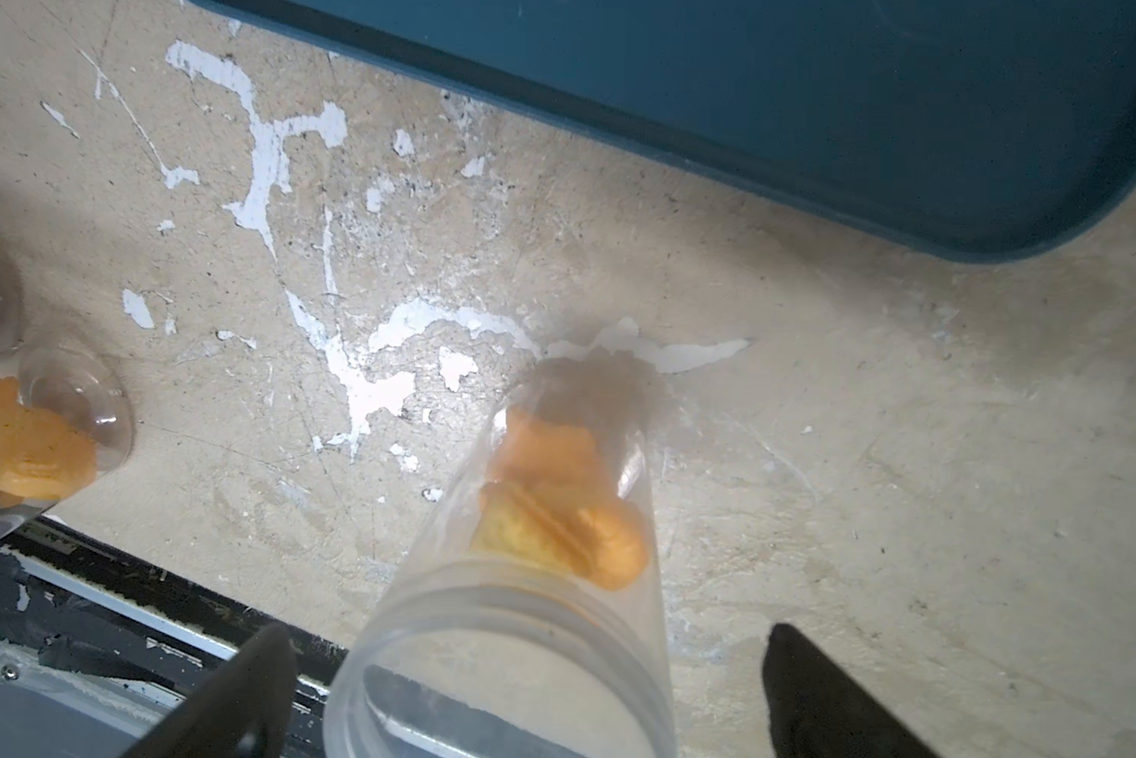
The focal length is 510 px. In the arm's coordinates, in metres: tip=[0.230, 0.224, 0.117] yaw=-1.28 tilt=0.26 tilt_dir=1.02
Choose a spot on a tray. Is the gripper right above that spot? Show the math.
Tray: at (940, 76)
Where the gripper would land: (557, 522)
Offset right in the image ≈ 0.099 m
Offset up in the image ≈ 0.109 m
Image right, in the arm's axes = (cos(yaw), sin(yaw)) = (cos(-1.28), sin(-1.28)) = (0.287, -0.958)
Image up, in the arm's axes = (-sin(yaw), cos(yaw)) = (0.958, 0.287)
Move = offset right · image right + offset up · image up = 0.099 · (0.287, -0.958) + 0.109 · (0.958, 0.287) = (0.133, -0.064) m
Target = tip + move = (0.230, 0.224) + (0.133, -0.064) = (0.363, 0.160) m
Distance to move = √(0.133² + (-0.064)²) = 0.148 m
Lined up (within 0.02 m)? 0.148 ≥ 0.02, so no
